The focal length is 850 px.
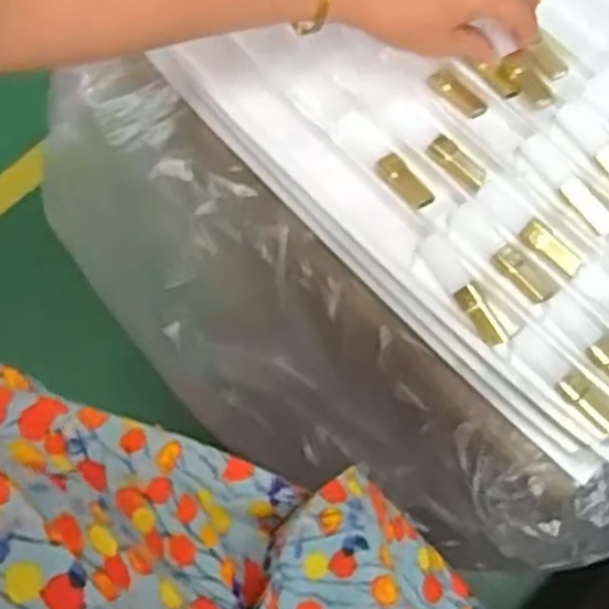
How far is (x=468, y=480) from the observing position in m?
0.523

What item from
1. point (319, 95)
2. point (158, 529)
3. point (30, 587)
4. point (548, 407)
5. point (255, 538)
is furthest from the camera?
point (319, 95)

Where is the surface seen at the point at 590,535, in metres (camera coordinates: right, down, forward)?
(0.171, 0.137, 0.513)

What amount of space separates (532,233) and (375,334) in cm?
13.2

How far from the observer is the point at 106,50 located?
38.0cm

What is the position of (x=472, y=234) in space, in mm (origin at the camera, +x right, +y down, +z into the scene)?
(101, -42, 504)

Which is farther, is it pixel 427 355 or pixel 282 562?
pixel 427 355

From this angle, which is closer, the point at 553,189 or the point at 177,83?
the point at 553,189

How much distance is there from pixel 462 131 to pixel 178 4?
210mm

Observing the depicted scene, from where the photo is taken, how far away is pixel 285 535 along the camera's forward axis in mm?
395

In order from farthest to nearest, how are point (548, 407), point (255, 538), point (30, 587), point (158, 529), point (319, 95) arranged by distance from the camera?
1. point (319, 95)
2. point (548, 407)
3. point (255, 538)
4. point (158, 529)
5. point (30, 587)

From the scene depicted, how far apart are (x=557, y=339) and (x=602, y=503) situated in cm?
11.0

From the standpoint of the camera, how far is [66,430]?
1.138ft

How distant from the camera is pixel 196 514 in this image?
1.212 feet

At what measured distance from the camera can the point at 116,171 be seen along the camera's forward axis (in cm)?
63.5

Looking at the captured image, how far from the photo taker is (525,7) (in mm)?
490

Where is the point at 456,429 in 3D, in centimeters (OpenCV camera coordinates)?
(9.6, 7.8, 54.2)

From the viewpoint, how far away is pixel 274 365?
23.61 inches

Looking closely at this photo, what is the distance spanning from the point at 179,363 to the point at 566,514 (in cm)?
27.9

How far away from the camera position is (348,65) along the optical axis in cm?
53.8

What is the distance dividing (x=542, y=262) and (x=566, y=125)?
92 millimetres

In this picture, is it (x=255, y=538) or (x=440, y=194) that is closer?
(x=255, y=538)

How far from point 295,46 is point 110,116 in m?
0.142
